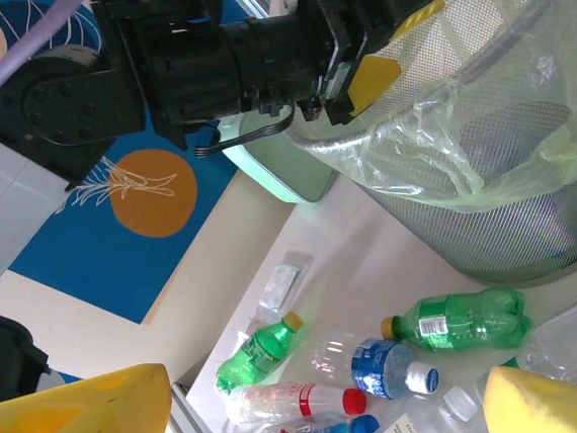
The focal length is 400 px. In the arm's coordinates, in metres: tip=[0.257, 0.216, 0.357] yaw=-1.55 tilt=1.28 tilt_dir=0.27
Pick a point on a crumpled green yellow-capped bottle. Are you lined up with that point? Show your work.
Crumpled green yellow-capped bottle: pixel (456, 319)
Where the gripper would land, going straight down: below the image
Gap right in the image ≈ -0.061 m
Gap up in the image ≈ 0.172 m
Image right, in the arm's axes = (cos(yaw), sin(yaw)) = (cos(-1.55), sin(-1.55)) = (0.021, -1.000)
Image up, in the arm's axes = (-sin(yaw), cos(yaw)) = (1.000, 0.021)
Move = gap right × image right + gap up × image up = -0.061 × (0.021, -1.000) + 0.172 × (1.000, 0.021) = (0.171, 0.065) m
Target = tip + move = (0.257, 0.216) + (0.171, 0.065) = (0.428, 0.281) m
Distance to move = √(0.171² + 0.065²) = 0.183 m
Lined up (within 0.02 m)? 0.183 ≥ 0.02, so no
